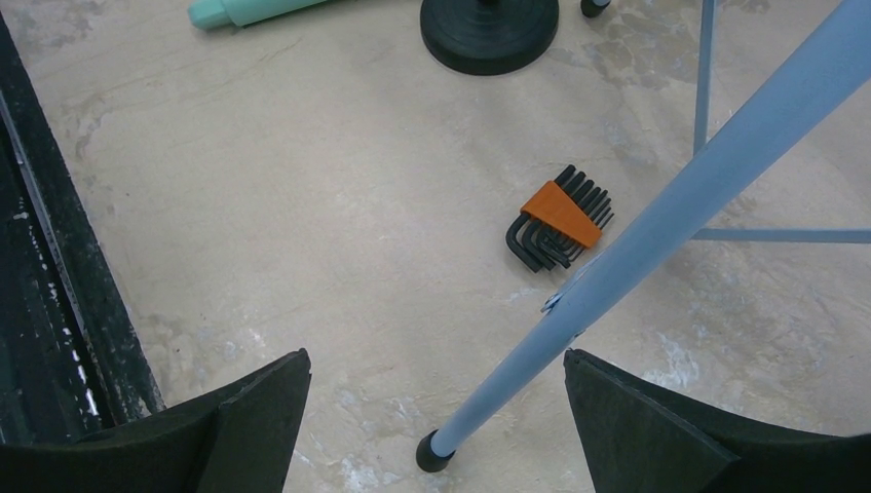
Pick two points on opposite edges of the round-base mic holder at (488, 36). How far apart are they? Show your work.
Physical size ~ 9.9 cm
Edges: (423, 37), (553, 37)
Apparent size = 553 - 423 = 130 px
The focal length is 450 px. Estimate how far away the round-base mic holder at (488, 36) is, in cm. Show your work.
Depth = focal length * physical size / apparent size = 450 * 9.9 / 130 = 34.3 cm
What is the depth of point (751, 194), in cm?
29.3
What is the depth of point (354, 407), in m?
0.277
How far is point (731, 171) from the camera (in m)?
0.099
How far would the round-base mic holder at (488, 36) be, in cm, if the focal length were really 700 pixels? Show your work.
Depth = focal length * physical size / apparent size = 700 * 9.9 / 130 = 53.3 cm
